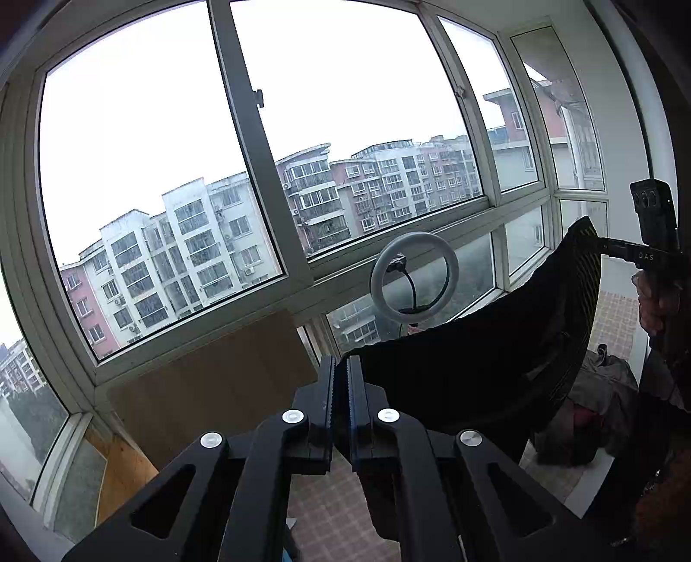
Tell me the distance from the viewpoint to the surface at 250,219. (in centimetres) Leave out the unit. 59.7
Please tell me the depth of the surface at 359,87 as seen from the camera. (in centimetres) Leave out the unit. 63.9
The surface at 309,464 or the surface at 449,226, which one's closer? surface at 309,464
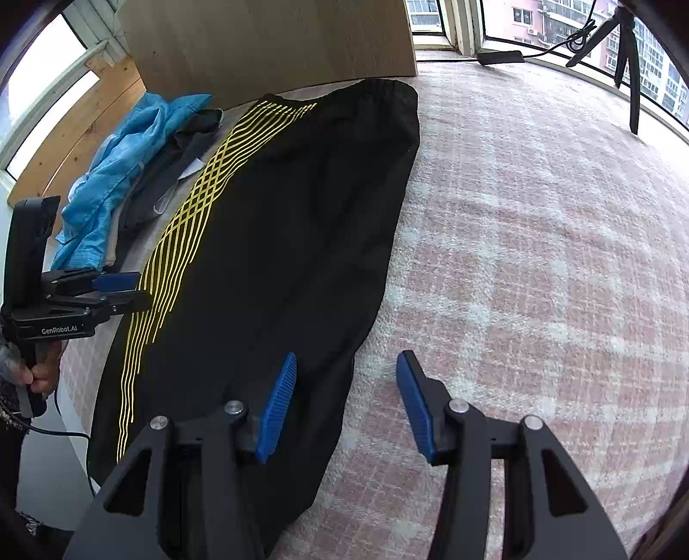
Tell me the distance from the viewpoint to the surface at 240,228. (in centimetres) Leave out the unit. 17.9
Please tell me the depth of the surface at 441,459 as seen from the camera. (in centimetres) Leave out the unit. 6.2
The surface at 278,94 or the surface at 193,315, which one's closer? surface at 193,315
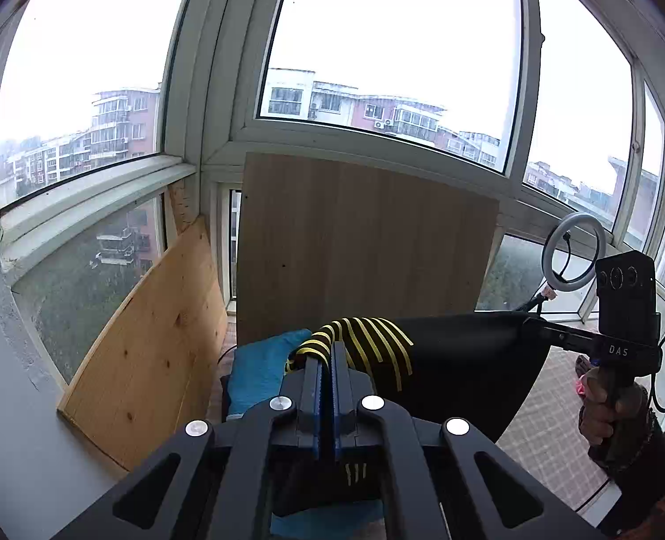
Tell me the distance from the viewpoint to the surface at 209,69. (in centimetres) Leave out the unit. 30.6
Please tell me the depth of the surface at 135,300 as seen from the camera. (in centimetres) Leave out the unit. 23.4
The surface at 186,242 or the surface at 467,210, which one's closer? surface at 186,242
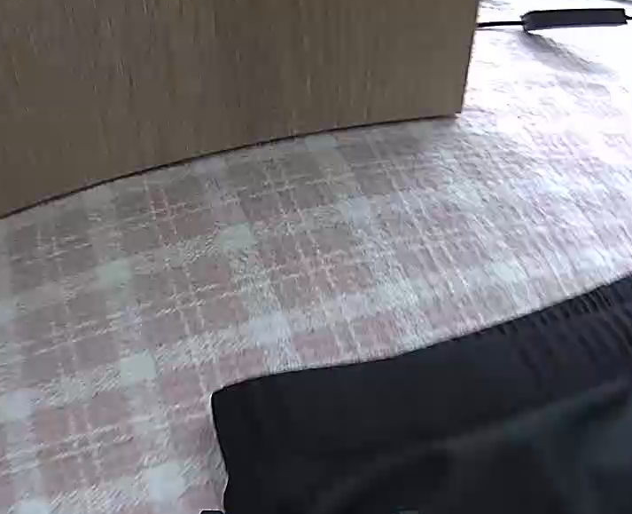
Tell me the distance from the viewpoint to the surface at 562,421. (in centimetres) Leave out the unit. 13.9
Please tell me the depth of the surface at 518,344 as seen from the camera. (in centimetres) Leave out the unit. 15.2
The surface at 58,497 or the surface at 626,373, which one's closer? surface at 58,497
